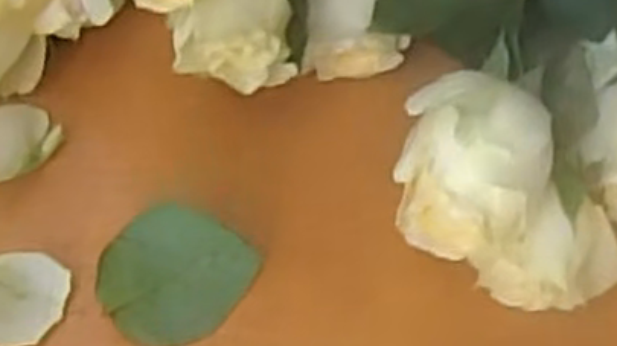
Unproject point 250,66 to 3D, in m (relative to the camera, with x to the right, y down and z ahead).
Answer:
(-0.019, -0.034, 0.343)

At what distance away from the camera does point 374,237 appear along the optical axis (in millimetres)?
367

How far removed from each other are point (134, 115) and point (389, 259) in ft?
0.336

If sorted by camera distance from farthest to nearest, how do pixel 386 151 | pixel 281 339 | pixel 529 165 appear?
pixel 386 151, pixel 281 339, pixel 529 165

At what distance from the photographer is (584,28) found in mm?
364

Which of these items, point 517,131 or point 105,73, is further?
point 105,73

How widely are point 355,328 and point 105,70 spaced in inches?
5.00

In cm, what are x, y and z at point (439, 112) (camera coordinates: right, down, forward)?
(3.8, -1.7, 31.5)

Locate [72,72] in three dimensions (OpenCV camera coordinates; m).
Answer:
(-0.084, -0.036, 0.378)

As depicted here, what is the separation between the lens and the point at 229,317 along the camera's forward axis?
35.0 centimetres

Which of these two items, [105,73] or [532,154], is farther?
[105,73]

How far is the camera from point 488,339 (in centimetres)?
35.1

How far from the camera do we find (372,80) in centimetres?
39.2

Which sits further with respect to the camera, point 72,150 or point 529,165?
point 72,150

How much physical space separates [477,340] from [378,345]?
3.2cm

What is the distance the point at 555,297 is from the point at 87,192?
15.9 cm

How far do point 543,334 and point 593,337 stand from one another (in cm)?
1.6

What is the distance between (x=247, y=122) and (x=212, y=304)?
0.070 meters

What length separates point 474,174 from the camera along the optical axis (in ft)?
1.029

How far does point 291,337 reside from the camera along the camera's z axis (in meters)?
0.348

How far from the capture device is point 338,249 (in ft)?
1.196

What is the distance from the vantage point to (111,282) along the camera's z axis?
34.7cm

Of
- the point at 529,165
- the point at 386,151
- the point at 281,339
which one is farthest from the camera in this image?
the point at 386,151
